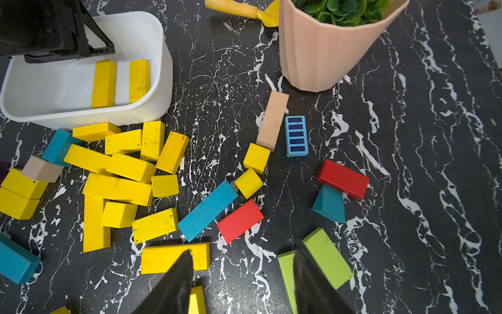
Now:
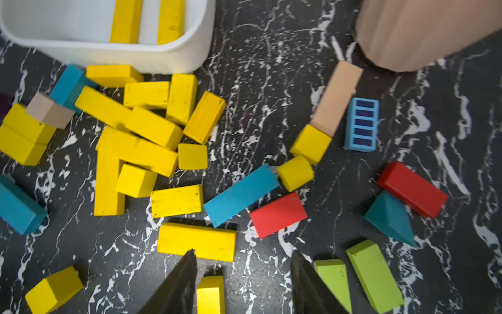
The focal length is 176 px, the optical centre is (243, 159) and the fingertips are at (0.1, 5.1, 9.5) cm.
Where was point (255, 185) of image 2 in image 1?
[218, 199]
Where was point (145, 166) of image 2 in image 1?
[125, 200]
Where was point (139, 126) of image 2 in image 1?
[118, 168]
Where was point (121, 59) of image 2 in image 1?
[100, 119]
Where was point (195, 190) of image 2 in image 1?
[169, 213]
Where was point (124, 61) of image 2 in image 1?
[103, 119]
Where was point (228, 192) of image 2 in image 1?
[197, 209]
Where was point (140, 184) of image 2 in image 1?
[121, 215]
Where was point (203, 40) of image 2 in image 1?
[164, 93]
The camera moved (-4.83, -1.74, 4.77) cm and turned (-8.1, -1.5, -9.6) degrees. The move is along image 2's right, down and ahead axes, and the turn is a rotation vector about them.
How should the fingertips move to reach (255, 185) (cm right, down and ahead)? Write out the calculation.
In image 1: (218, 199)
Lens distortion: small
Without the rotation = (218, 199) rotated by (8.1, 1.5, 9.6) degrees = (219, 169)
Disparity in x = 219 - 255 = -36 px
Pixels from centre = 219 - 243 = -24 px
Depth = (focal length × move right - pixels from centre × move ahead) / disparity = (176 × (-4.83) - (-24) × 4.77) / (-36) = (-850.08 - (-114.48)) / (-36) = -735.6 / (-36) = 20.4 cm
Right of the camera = (x - centre x) × depth / focal length = (255 - 243) × 20.4 / 176 = 1.4 cm
Down from the camera = (y - centre y) × depth / focal length = (185 - 159) × 20.4 / 176 = 3.0 cm
From the fingertips = (right, down, depth) - fingertips = (1.4, 3.0, 20.4) - (0.1, 5.1, 9.5) = (1.3, -2.1, 10.9) cm
Would the fingertips close on that exact spot? no
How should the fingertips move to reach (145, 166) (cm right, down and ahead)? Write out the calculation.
In image 1: (125, 200)
Lens distortion: small
Without the rotation = (125, 200) rotated by (8.1, 1.5, 9.6) degrees = (130, 155)
Disparity in x = 130 - 145 = -15 px
Pixels from centre = 130 - 243 = -113 px
Depth = (focal length × move right - pixels from centre × move ahead) / disparity = (176 × (-4.83) - (-113) × 4.77) / (-15) = (-850.08 - (-539.01)) / (-15) = -311.07 / (-15) = 20.7 cm
Right of the camera = (x - centre x) × depth / focal length = (145 - 243) × 20.7 / 176 = -11.5 cm
Down from the camera = (y - centre y) × depth / focal length = (166 - 159) × 20.7 / 176 = 0.8 cm
From the fingertips = (right, down, depth) - fingertips = (-11.5, 0.8, 20.7) - (0.1, 5.1, 9.5) = (-11.6, -4.3, 11.2) cm
Would the fingertips close on that exact spot? no
